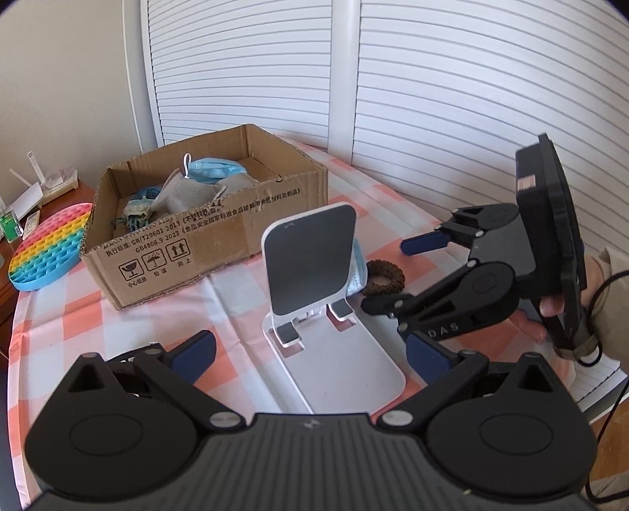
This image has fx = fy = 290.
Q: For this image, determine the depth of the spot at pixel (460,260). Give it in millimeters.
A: Approximately 300 millimeters.
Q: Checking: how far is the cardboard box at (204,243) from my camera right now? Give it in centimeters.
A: 26.1 centimeters or so.
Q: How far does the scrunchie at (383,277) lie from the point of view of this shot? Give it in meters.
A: The scrunchie at (383,277) sits about 0.280 meters away.
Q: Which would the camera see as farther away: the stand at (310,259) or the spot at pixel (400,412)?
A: The stand at (310,259), it's more distant.
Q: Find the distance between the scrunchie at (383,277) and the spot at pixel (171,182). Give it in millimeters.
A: roughly 274 millimeters
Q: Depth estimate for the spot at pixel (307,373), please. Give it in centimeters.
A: Roughly 20.8 centimeters.
